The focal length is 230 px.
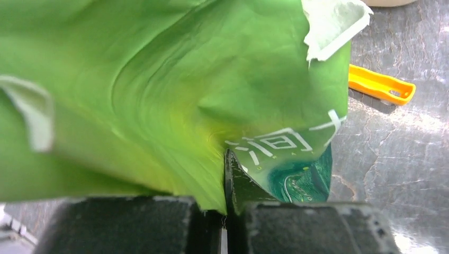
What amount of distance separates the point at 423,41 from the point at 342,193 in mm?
210

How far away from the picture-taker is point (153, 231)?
31 millimetres

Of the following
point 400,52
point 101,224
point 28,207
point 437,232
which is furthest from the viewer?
point 28,207

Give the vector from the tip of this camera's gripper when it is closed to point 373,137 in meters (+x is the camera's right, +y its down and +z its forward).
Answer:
(0.178, -0.007, 0.126)

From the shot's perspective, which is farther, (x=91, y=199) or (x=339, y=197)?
(x=339, y=197)

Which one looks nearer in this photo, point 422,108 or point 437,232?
point 437,232

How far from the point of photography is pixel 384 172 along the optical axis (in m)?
0.266

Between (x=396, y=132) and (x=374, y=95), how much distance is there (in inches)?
2.03

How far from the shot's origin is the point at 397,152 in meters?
0.265

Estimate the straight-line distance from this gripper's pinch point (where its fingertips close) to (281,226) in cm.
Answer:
11.8

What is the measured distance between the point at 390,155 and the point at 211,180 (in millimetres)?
262

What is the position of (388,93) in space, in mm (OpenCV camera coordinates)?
(179, -38, 253)

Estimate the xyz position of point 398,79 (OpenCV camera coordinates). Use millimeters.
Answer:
(210, -59, 278)

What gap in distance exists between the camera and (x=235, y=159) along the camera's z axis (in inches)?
5.10

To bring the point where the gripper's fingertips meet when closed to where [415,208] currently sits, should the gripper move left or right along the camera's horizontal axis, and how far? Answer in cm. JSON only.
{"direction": "right", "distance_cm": 20.9}

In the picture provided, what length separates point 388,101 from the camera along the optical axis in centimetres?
26.3

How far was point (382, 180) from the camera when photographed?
26.5cm

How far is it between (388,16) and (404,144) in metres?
0.168

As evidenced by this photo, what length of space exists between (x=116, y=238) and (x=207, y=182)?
6.4cm

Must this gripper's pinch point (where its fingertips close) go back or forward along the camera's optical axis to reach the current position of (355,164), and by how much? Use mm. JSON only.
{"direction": "forward", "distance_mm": 127}

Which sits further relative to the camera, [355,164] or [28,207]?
[28,207]

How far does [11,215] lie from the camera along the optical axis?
439 mm

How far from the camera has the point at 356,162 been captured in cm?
27.6

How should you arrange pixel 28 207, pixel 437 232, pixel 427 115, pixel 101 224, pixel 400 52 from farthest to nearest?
pixel 28 207
pixel 400 52
pixel 427 115
pixel 437 232
pixel 101 224

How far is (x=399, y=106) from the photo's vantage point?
0.895 feet

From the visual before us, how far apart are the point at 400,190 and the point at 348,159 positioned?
0.062m

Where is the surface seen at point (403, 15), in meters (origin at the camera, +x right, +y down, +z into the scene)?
(0.224, -0.144, 0.288)
